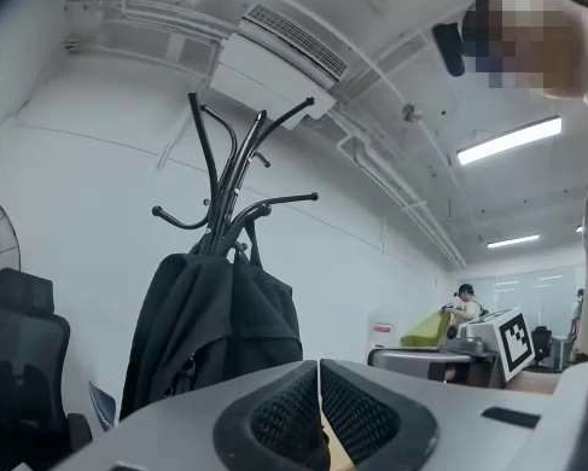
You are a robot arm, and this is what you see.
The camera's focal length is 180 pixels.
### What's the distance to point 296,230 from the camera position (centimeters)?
167 cm

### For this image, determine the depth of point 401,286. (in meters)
2.48 m

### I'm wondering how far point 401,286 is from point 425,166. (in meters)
2.04 m

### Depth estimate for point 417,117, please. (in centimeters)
125 cm

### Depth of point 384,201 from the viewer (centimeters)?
267 cm

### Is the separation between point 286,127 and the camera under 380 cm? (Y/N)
Y

